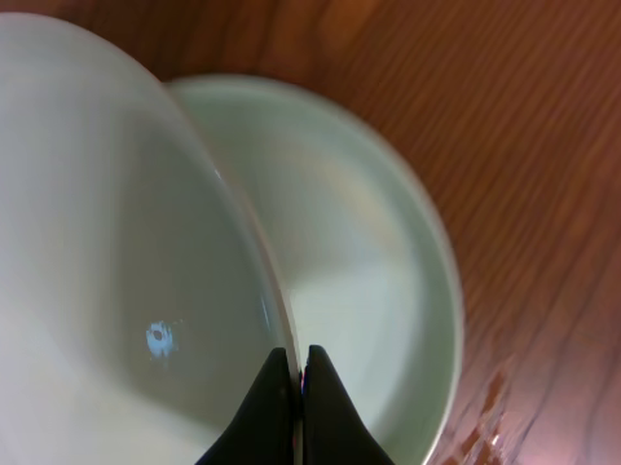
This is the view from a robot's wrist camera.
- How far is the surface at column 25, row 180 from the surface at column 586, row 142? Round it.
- The 3D distance between the surface at column 25, row 180 and the surface at column 586, row 142 comes to 8 inches.
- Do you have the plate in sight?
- yes
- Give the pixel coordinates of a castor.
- I'd need a view that shows the castor, and this one doesn't.
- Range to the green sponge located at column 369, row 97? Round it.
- This photo doesn't show any green sponge.
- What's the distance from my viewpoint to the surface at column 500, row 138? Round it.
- From the viewpoint of this photo, the surface at column 500, row 138 is 7 inches away.
